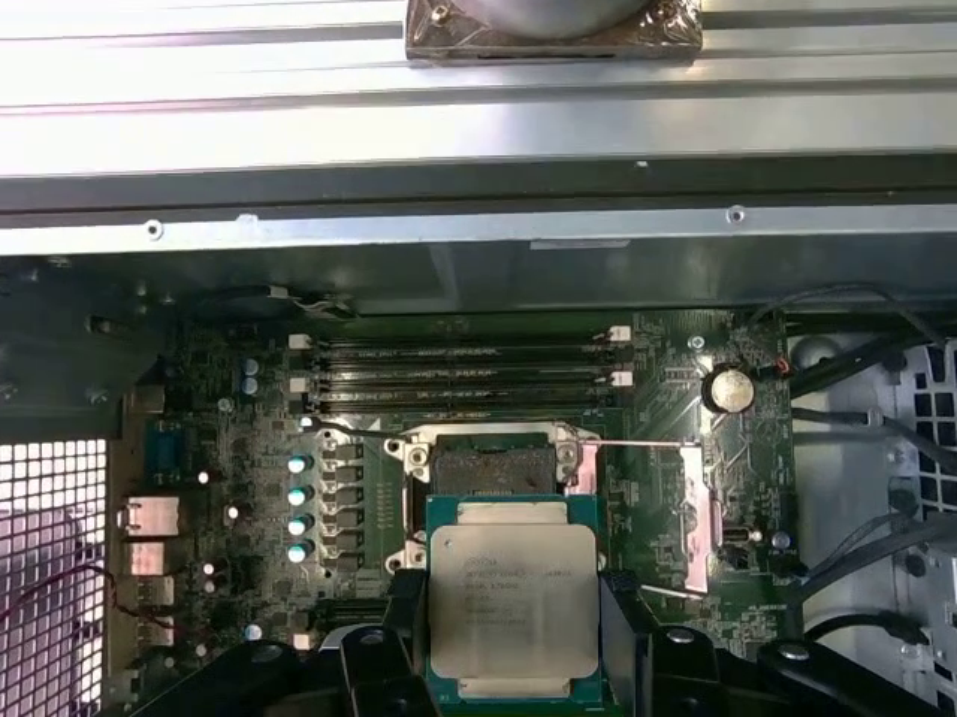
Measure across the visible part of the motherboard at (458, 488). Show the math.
Physical size ≈ 30.1 cm
Edge pixels: (130, 498), (793, 479)
Size in pixels = √((793 − 130)² + (498 − 479)²) = 663 px
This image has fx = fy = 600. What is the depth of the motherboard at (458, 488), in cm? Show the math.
Distance from the camera = focal length × physical size / size in pixels = 600 × 30.1 / 663 = 27.2 cm
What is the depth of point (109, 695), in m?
0.25
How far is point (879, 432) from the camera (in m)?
0.29
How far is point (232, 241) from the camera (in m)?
0.14
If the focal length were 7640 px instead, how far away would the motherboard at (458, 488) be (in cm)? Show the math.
Distance from the camera = focal length × physical size / size in pixels = 7640 × 30.1 / 663 = 346.9 cm
